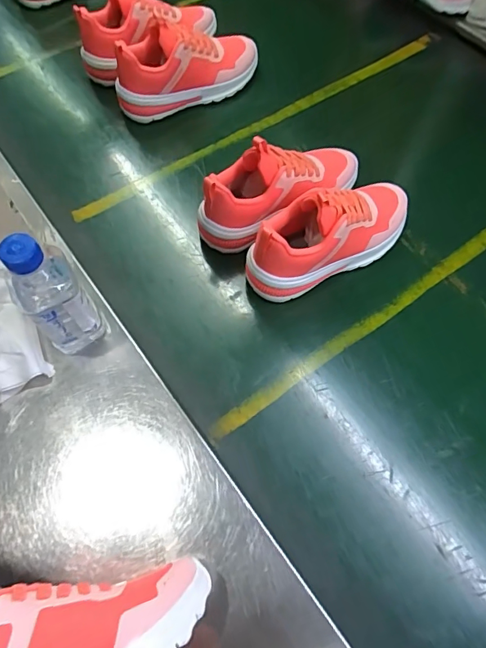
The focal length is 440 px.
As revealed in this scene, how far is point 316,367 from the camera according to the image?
0.523 meters

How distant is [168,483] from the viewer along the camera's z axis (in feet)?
1.451

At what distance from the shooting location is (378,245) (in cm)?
56.5

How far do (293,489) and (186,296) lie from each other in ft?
0.842

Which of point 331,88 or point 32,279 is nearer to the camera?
point 32,279

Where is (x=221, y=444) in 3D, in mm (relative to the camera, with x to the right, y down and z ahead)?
(-24, 129, 478)

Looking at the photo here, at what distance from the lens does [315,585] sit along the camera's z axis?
16.79 inches

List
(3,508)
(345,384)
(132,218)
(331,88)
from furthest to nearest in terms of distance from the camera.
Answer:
(331,88)
(132,218)
(345,384)
(3,508)

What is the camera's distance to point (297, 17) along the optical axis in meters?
0.911

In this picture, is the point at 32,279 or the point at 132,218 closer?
the point at 32,279

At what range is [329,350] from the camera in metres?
0.533

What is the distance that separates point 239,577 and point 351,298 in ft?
1.104

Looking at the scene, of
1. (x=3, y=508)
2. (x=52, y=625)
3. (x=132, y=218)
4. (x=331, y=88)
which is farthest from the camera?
(x=331, y=88)

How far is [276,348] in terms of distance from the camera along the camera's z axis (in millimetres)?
534

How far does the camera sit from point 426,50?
79.4 centimetres

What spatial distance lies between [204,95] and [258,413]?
1.639 ft

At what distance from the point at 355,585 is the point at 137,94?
2.247ft

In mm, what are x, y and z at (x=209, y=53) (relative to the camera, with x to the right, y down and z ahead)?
(-49, -399, 645)

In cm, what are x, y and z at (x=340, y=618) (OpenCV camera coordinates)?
(9.0, 27.1, 41.7)

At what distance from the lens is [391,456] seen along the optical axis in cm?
47.9

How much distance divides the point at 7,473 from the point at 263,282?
13.26 inches

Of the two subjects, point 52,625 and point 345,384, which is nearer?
point 52,625

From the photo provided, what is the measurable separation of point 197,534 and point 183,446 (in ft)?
0.269
